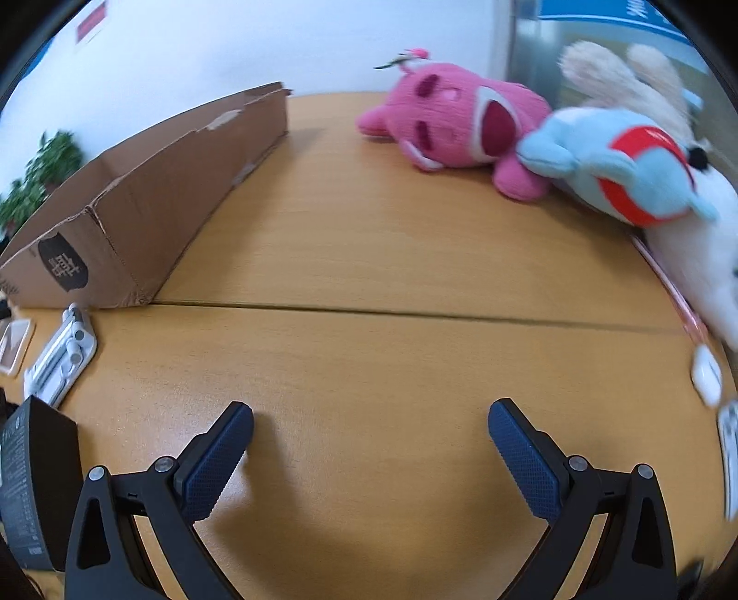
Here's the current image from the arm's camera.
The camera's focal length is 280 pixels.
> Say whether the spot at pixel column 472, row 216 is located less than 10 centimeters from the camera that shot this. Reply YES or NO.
NO
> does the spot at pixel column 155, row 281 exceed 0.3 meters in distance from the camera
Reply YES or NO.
NO
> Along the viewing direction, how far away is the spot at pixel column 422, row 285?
14 centimeters
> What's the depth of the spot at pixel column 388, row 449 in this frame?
9 centimeters
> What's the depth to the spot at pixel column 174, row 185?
14 centimeters
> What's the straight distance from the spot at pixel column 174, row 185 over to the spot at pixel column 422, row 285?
17 centimeters
